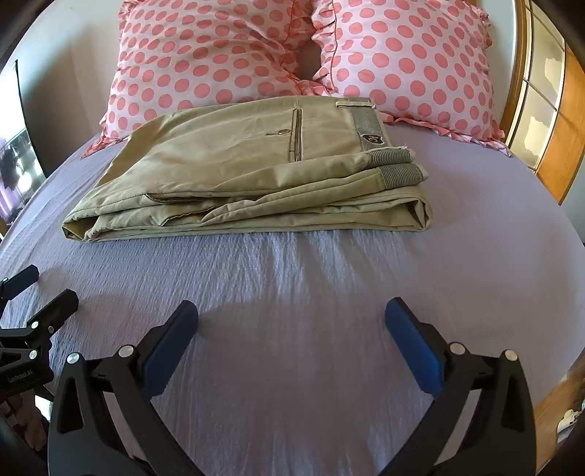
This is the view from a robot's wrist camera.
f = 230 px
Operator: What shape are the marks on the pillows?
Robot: Round dots.
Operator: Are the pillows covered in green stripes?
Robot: No, they have pinkish-red polka dots.
Operator: Which one is more distant from the lens: the striped grey waistband at pixel column 368, row 126 or the lilac textured bedspread at pixel column 311, row 293?
Robot: That's the striped grey waistband.
Operator: Tell me the distance between the camera and the spot at column 242, row 208.
Robot: The spot at column 242, row 208 sits about 5 in away.
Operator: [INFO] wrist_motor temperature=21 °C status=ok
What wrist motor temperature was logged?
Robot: The logged wrist motor temperature was 21 °C.
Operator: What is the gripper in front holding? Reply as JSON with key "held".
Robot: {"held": null}
Operator: What's the camera's distance to the spot at column 480, row 269?
Robot: Maybe 5 in.
